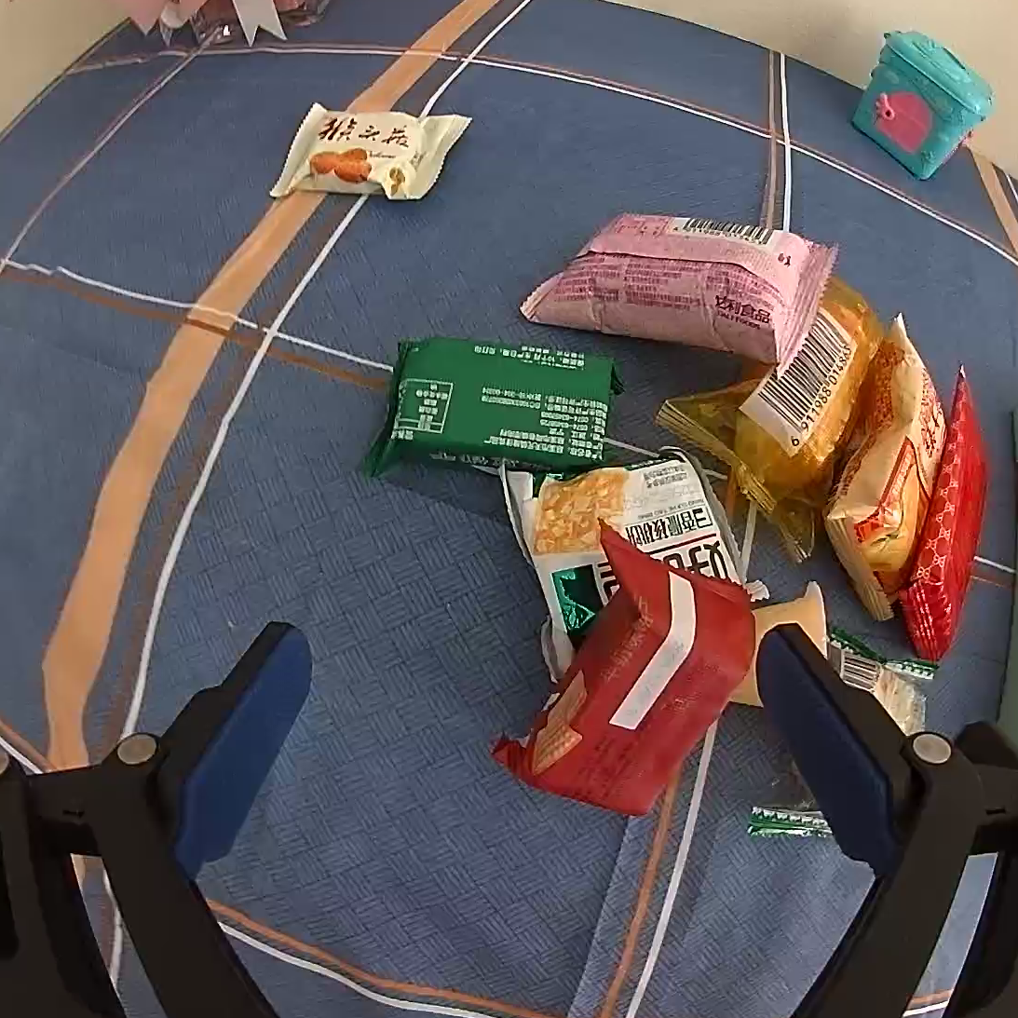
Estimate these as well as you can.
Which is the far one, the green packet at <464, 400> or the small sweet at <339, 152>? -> The small sweet.
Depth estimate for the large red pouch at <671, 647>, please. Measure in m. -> 0.135m.
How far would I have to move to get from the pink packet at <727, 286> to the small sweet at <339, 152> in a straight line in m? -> 0.188m.
